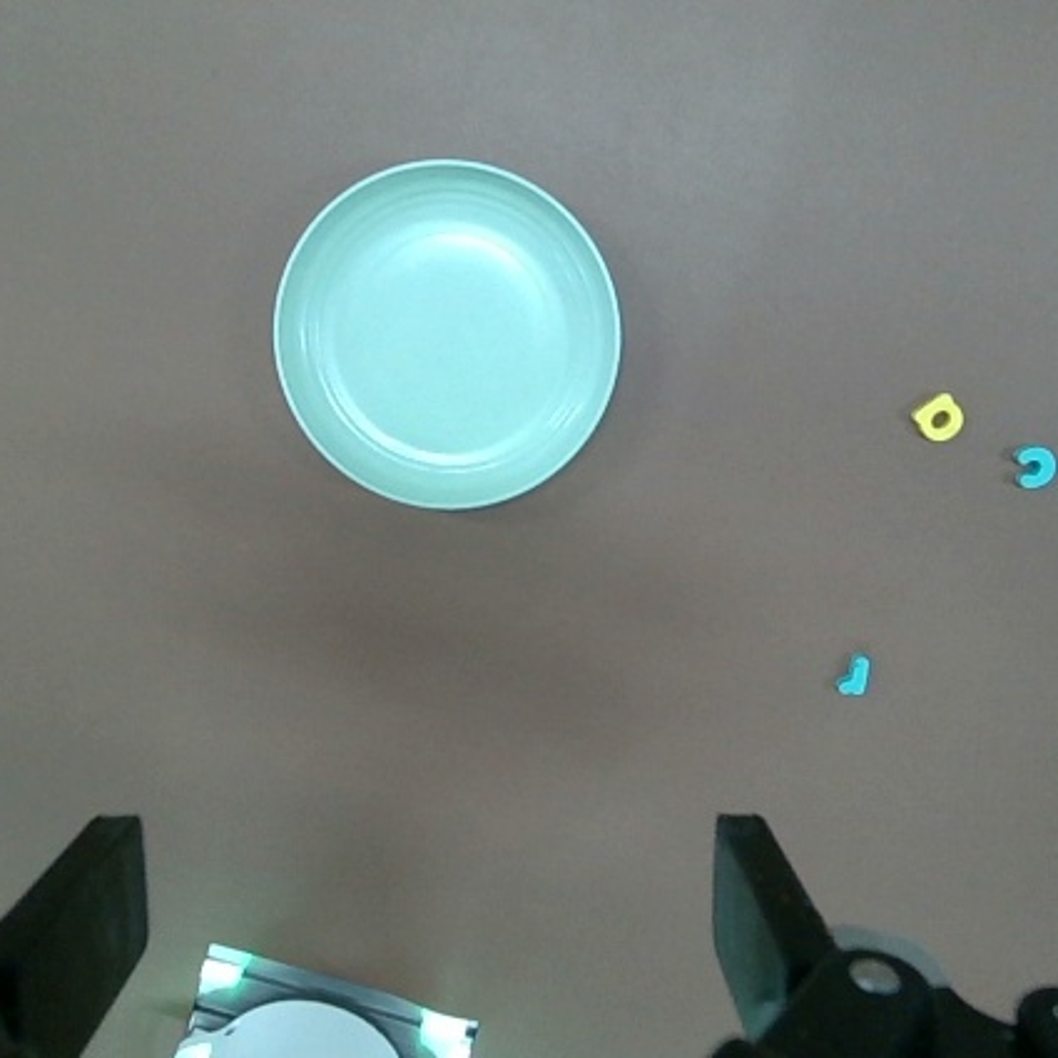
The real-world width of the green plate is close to 197 millimetres.
